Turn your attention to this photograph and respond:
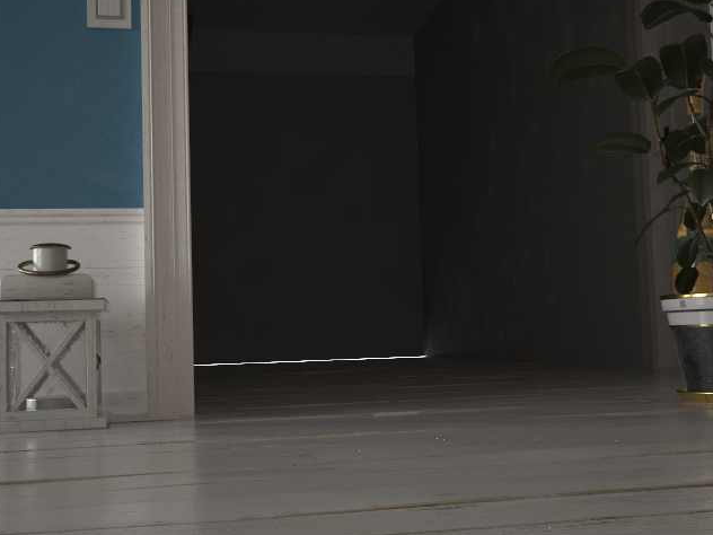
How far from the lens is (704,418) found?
223 cm

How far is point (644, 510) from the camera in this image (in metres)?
1.13

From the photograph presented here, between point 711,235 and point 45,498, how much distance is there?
257 centimetres

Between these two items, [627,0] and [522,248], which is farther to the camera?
[522,248]

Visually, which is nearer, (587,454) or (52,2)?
(587,454)

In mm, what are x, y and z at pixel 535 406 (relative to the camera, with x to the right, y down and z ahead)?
(491, 382, 2725)

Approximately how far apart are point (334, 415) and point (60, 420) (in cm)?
69

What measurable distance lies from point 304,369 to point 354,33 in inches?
155

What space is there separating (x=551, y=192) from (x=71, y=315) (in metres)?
3.99

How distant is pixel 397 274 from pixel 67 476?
25.0 feet

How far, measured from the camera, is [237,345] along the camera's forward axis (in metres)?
8.89

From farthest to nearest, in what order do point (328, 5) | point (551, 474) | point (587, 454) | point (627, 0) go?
point (328, 5)
point (627, 0)
point (587, 454)
point (551, 474)

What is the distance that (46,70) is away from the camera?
2894 mm

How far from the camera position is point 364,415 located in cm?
265

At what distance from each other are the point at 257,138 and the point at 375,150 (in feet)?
3.56

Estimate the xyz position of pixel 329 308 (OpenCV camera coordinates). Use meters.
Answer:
(-0.24, 0.37, 9.06)

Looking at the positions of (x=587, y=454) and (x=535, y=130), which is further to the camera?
(x=535, y=130)

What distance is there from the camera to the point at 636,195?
4.90 metres

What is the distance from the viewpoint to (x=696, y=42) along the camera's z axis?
108 inches

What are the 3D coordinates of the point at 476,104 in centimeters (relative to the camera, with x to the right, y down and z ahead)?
(90, -122, 745)

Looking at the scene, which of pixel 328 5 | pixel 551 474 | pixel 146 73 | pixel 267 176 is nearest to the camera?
pixel 551 474

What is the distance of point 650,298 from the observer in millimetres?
4858

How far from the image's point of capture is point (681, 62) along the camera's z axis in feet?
9.21
